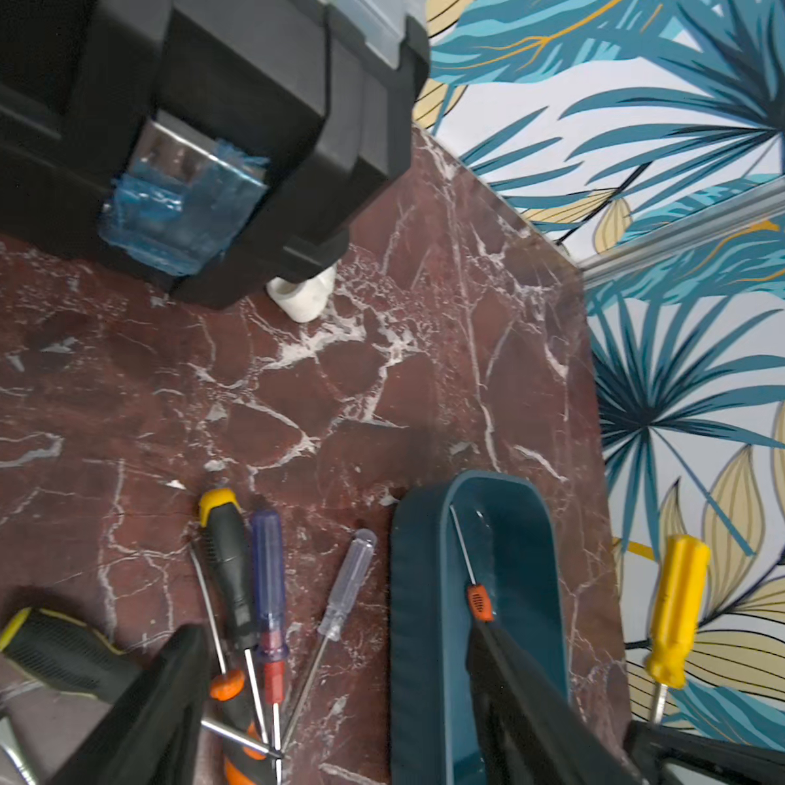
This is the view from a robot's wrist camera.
Input: Is it a move to the right to line the TCP up with the yellow screwdriver? Return a boolean.
Output: true
Input: what's the forward distance to the yellow screwdriver from the fingertips along the tool axis
Answer in centimetres. Just the number.
Output: 8.9
